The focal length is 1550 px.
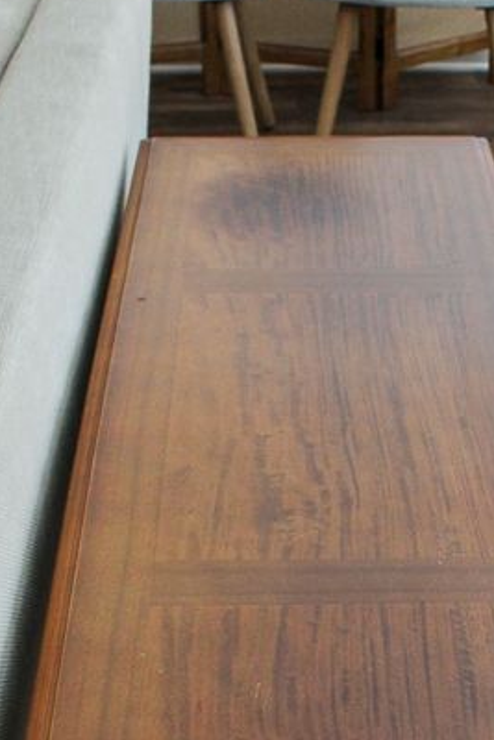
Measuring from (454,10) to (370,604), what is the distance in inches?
118

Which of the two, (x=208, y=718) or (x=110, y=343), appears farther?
(x=110, y=343)

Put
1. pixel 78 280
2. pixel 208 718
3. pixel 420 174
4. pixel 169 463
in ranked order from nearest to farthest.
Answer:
pixel 208 718
pixel 169 463
pixel 78 280
pixel 420 174

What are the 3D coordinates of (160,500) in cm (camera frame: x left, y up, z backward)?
(7, -10, -118)

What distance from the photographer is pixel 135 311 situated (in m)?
1.47

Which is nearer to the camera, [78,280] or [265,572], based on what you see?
[265,572]

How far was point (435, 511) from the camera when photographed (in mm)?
1161

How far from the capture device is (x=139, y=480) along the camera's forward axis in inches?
47.6

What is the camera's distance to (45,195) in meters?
1.42

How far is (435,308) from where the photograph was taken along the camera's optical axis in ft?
4.80

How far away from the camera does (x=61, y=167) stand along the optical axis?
1.48 metres

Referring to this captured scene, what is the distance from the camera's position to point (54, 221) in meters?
1.39

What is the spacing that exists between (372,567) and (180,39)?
295 centimetres

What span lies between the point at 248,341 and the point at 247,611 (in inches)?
15.9

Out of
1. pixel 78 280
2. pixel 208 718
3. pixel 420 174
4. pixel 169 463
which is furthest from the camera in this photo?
pixel 420 174

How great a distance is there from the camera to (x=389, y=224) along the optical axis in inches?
64.3

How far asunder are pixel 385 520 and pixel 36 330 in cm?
32

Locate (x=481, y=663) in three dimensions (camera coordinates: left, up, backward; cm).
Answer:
(-15, -19, -100)

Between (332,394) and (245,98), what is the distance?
2178 millimetres

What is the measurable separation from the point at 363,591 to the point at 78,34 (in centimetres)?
96

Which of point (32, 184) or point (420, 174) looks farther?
point (420, 174)

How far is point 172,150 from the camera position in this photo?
183cm

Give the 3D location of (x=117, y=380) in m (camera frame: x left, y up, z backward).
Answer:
(0.11, -0.01, -1.35)
